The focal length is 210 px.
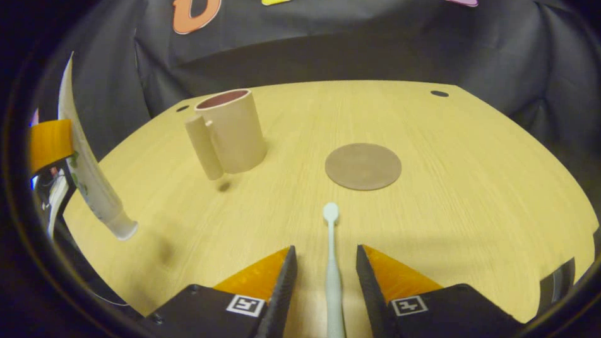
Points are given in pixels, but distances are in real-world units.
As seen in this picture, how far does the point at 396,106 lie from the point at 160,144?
1.857ft

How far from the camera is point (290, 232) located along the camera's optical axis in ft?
0.575

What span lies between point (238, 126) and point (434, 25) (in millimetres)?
649

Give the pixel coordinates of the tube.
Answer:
(89, 174)

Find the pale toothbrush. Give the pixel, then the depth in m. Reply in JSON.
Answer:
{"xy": [333, 281], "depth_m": 0.126}

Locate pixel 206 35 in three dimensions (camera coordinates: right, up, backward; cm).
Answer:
(-39.9, 57.9, -56.0)

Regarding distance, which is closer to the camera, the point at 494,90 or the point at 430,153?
the point at 430,153

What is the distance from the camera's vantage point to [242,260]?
0.157 metres

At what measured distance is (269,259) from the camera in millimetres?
124

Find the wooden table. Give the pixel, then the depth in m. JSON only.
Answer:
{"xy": [478, 180], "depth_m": 0.169}

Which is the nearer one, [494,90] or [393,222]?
[393,222]

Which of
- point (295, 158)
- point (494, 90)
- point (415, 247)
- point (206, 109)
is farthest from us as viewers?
point (494, 90)

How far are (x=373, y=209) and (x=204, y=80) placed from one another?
843mm

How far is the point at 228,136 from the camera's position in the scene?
228mm

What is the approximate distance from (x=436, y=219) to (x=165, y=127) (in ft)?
2.281

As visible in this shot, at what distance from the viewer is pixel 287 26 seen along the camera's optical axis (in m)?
0.496

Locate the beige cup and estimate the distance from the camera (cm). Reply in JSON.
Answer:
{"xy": [230, 129], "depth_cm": 22.4}

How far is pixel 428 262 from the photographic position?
4.74 inches

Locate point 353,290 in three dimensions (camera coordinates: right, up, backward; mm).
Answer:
(35, -103, -122)

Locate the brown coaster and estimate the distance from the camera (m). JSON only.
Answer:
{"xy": [362, 166], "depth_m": 0.230}

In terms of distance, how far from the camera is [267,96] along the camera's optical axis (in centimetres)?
54.6

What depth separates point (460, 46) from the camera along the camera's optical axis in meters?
0.367
